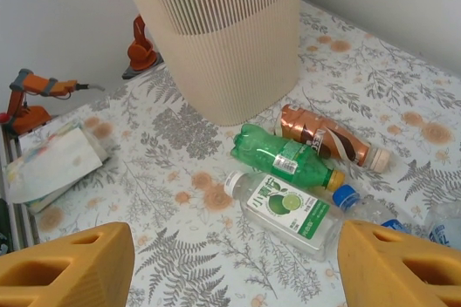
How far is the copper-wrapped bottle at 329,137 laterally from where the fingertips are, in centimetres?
13.4 right
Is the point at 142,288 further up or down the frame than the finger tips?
Down
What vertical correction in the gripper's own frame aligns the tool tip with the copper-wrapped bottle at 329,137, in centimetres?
17.2 down
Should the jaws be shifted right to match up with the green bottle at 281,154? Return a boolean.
True
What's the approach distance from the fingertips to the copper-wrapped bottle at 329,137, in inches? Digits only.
13.8
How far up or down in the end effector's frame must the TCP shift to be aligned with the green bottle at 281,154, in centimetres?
18.5 down
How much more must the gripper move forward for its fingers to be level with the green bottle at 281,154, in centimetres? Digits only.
32.5
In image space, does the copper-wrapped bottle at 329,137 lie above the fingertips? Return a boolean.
True
